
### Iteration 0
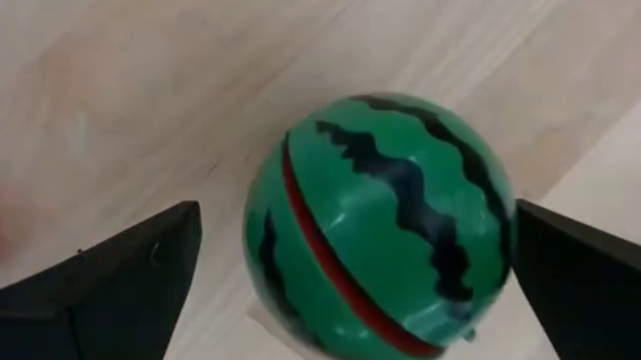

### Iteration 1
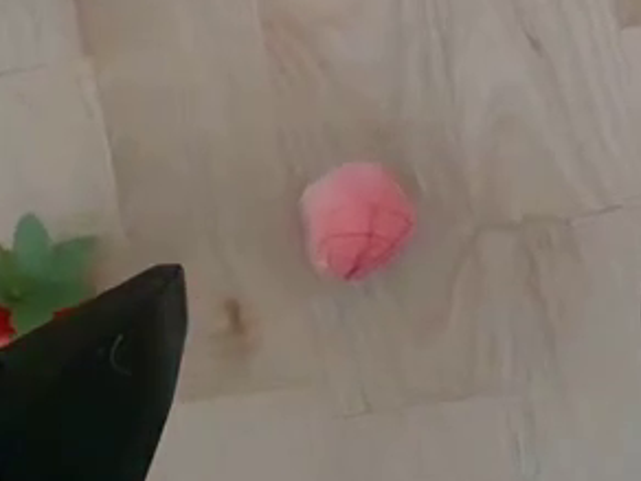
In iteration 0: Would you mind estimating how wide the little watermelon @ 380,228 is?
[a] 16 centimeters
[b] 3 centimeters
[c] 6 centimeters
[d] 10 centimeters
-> [c] 6 centimeters
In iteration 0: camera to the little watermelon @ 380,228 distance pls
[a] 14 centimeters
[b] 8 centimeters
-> [b] 8 centimeters
